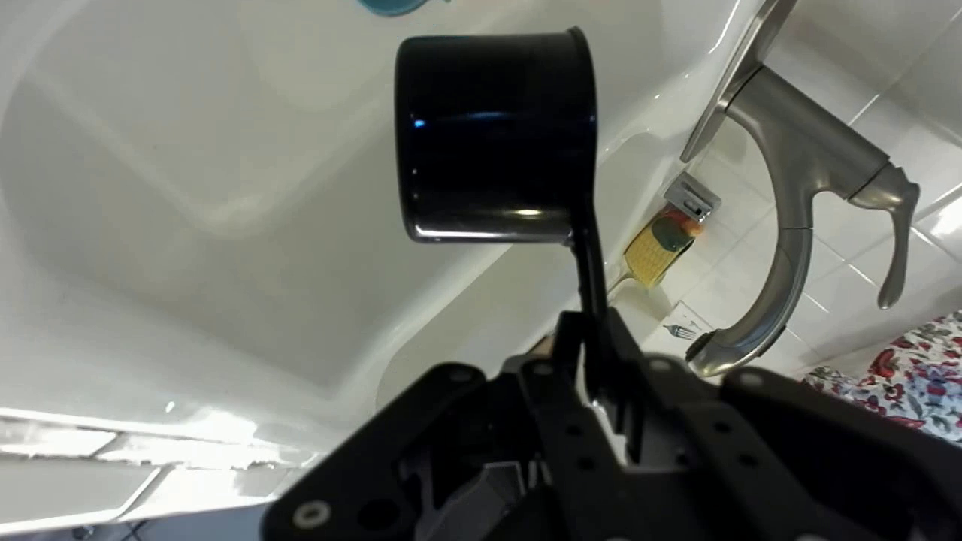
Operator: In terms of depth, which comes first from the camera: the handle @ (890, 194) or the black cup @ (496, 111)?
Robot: black cup
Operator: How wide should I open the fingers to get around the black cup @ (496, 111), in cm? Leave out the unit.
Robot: 5.4
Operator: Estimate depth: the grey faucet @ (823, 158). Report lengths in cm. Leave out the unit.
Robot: 50.7
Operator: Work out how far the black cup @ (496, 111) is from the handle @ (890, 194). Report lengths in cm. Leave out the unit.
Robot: 49.8
